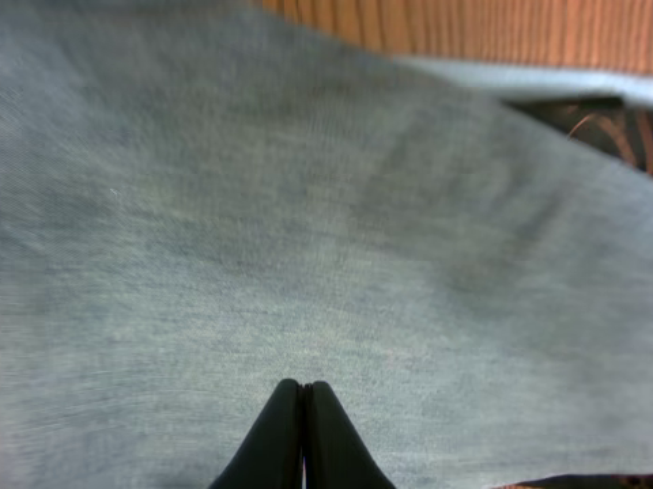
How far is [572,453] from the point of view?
281mm

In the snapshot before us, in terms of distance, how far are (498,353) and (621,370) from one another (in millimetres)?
91

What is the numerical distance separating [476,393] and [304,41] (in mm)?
199

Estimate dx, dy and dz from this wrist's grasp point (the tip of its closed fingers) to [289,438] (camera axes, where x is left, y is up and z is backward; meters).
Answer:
(0.000, 0.005, 0.028)

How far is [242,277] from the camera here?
0.19 metres

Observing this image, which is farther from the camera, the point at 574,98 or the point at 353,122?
the point at 574,98

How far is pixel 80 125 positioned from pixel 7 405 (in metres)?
0.12

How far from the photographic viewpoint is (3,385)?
0.17 metres

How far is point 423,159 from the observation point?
7.77 inches

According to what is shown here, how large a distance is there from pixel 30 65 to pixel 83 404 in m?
0.14

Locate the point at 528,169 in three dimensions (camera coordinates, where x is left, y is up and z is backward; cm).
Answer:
(-9.6, 3.6, -21.6)

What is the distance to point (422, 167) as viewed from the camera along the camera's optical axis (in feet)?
0.65

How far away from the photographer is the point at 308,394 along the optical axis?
0.282ft

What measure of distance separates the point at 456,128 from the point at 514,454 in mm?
196

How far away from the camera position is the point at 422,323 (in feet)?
0.73

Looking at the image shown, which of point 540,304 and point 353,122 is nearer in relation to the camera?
point 353,122

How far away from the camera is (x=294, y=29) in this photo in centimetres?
16.8

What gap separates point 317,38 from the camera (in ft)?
0.56

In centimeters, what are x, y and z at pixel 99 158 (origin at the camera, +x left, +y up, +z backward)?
(8.5, 3.3, -16.1)

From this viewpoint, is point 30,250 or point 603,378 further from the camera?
point 603,378

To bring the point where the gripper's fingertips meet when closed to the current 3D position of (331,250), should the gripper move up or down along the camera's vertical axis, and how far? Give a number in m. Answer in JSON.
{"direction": "up", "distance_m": 0.032}

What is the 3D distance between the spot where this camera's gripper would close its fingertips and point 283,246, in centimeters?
10.2

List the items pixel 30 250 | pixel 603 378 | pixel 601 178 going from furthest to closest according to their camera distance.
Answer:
pixel 603 378, pixel 601 178, pixel 30 250

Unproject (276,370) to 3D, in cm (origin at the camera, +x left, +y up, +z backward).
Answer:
(2.3, -5.9, -20.5)

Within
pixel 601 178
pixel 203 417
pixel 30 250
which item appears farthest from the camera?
pixel 601 178

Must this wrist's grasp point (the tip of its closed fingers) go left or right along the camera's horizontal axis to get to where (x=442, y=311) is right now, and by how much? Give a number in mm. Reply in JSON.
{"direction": "right", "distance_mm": 63}

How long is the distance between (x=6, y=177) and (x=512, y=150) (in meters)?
0.21
